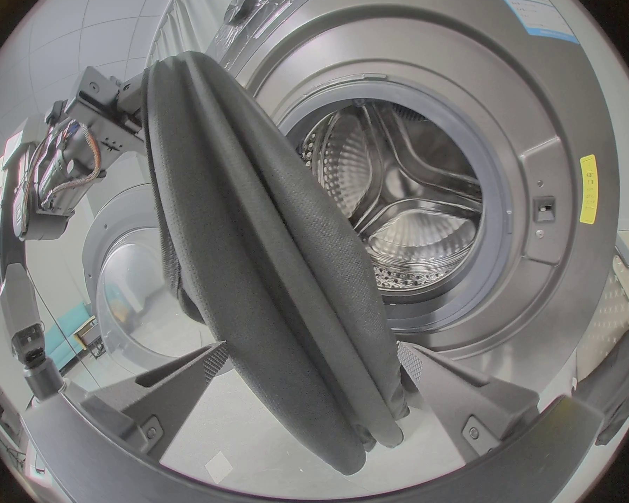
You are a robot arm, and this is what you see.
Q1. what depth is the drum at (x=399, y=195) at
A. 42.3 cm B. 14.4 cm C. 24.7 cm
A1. A

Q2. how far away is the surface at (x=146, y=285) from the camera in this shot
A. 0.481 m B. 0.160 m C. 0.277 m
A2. C

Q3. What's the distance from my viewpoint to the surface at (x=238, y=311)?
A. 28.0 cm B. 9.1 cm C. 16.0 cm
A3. B

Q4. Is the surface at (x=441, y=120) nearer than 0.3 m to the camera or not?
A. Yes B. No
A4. A

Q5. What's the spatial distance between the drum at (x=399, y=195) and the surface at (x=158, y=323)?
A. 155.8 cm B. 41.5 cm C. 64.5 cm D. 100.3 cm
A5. C

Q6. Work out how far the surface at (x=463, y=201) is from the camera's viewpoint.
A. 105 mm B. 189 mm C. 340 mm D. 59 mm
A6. C

